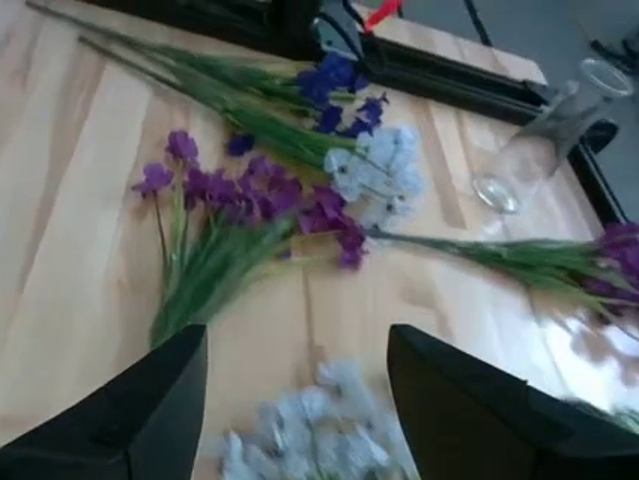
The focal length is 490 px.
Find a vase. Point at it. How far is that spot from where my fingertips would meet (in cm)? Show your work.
Where the fingertips would meet: at (310, 350), depth ≈ 10.9 cm
Vase: at (525, 163), depth ≈ 45.8 cm
Ahead = object depth - fingertip depth = 45.8 - 10.9 = 34.9 cm
Right of the fingertips ≈ 23.7 cm
Down from the fingertips ≈ -11.6 cm
Total distance = √(ahead² + right² + down²) = √(34.9² + 23.7² + (-11.6)²) = 43.8 cm
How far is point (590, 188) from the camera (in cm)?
55.7
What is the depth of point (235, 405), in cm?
29.6
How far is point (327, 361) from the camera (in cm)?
33.2
